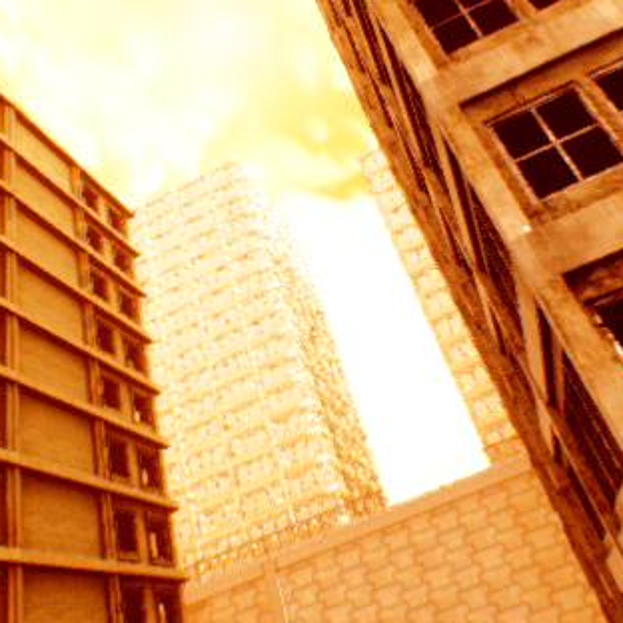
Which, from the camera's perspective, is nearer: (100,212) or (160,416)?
(100,212)

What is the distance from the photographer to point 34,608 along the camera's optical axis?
20739 mm

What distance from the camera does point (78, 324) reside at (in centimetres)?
2937

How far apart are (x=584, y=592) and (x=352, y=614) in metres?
16.5

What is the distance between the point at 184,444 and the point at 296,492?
46.2ft

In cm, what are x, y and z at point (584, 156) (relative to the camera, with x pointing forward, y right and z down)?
(1108, 488, -279)

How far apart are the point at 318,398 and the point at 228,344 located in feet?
39.2

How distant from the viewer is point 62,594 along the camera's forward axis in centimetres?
2209

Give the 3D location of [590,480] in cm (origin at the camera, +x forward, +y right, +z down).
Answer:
(1084, 466, 277)

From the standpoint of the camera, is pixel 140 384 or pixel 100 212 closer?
pixel 140 384

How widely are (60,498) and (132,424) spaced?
6.14m

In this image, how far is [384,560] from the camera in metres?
50.1

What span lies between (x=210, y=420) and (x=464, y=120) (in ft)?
213

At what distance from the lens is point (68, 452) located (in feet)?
82.6

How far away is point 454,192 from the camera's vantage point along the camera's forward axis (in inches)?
427

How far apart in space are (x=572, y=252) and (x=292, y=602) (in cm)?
4966

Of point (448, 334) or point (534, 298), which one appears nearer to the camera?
point (534, 298)

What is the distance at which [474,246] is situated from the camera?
12137 mm

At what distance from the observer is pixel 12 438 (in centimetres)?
2229

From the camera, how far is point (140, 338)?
113 feet

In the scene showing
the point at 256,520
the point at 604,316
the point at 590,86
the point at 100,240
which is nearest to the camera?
the point at 590,86

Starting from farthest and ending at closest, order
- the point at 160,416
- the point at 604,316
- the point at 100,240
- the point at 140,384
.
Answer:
the point at 160,416 → the point at 100,240 → the point at 140,384 → the point at 604,316

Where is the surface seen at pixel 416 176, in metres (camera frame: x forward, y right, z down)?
(19.48, 3.27, -4.25)
